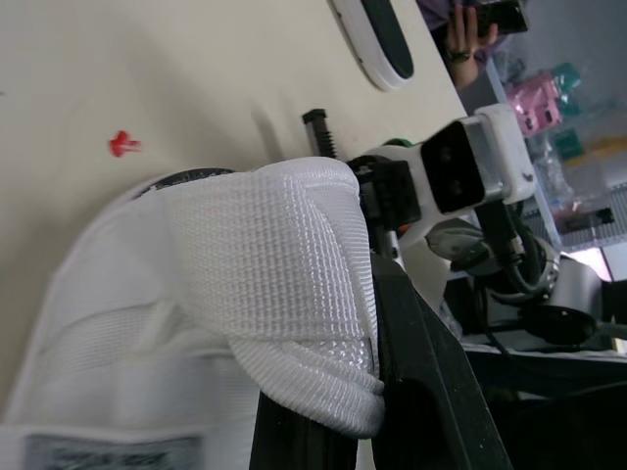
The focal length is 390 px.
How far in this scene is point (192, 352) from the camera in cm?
9.5

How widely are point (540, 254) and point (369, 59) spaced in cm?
22.9

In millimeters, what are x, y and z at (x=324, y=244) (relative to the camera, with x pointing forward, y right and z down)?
(61, 2, 1)

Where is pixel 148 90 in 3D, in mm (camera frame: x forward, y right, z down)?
(183, -80, -70)

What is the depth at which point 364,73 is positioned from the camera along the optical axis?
14.74 inches

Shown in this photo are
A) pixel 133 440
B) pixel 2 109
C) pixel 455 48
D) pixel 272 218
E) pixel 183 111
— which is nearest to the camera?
pixel 272 218

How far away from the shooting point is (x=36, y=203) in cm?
13.3

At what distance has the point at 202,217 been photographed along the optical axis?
0.204ft

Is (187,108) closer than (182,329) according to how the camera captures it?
No

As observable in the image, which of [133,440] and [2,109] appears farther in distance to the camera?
[2,109]

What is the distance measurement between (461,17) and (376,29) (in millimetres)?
641

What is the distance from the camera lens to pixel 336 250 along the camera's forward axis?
6.2 centimetres

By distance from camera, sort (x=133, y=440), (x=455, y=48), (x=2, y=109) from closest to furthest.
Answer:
1. (x=133, y=440)
2. (x=2, y=109)
3. (x=455, y=48)

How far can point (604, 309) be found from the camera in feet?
1.109

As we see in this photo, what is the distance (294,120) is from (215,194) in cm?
21.3

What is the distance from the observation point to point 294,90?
0.272m

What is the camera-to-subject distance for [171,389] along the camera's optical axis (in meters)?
0.094

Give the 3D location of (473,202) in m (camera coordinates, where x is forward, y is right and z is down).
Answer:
(0.181, 0.075, -0.016)

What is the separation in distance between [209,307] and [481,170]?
0.497ft

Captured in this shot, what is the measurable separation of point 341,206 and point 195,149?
0.476 ft

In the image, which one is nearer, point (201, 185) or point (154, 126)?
point (201, 185)

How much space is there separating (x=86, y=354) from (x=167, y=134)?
11.8cm

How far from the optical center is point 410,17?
0.550 meters
